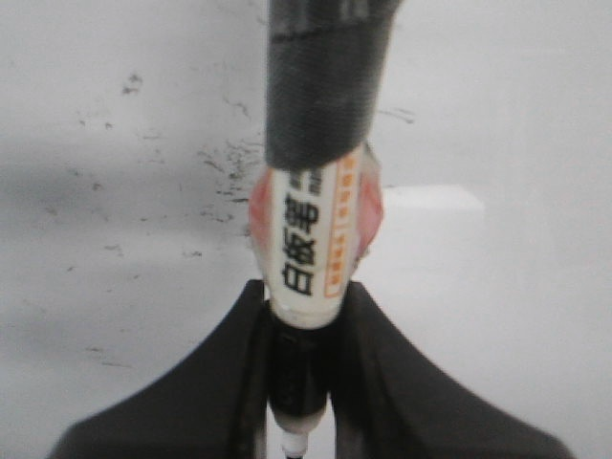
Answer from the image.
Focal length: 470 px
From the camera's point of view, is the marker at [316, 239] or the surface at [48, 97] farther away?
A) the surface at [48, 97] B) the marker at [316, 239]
A)
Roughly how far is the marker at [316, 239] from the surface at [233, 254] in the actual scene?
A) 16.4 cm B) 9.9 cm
B)
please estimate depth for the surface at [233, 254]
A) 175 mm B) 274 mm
A)
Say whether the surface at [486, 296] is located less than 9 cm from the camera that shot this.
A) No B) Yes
A)
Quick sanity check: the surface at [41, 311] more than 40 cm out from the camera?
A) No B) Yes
A)
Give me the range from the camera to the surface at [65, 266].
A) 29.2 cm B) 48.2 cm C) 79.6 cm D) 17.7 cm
D)
